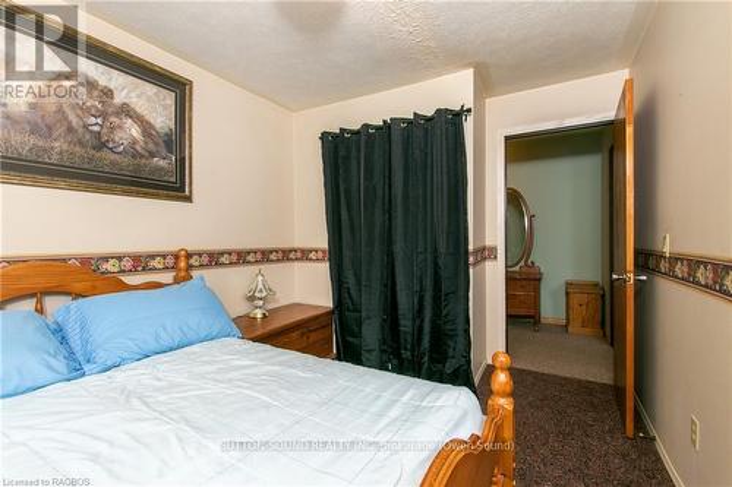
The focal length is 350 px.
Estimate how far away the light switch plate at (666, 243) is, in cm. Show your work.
Edge pixels: (666, 233), (666, 256)
Real size ≈ 11.6 cm
Size in pixels = 256 - 233 = 23 px
Depth = focal length * real size / size in pixels = 350 * 11.6 / 23 = 176.5 cm
